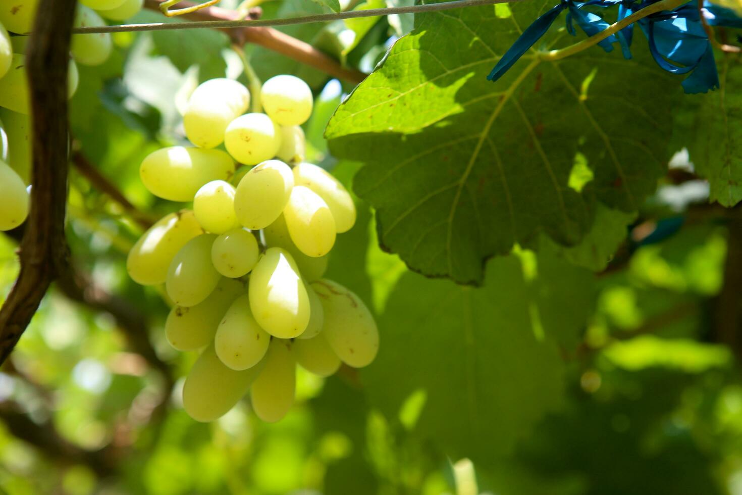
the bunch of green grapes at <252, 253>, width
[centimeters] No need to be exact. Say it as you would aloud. Seven centimetres
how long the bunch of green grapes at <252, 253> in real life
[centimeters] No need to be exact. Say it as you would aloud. Eleven centimetres
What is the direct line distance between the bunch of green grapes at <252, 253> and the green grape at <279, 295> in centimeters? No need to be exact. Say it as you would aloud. Two centimetres
